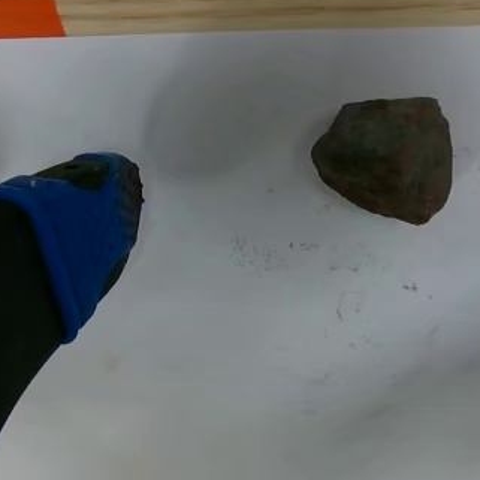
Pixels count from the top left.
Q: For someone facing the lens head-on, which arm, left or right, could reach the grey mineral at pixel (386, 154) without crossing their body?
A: left
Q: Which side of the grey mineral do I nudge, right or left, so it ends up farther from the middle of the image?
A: left
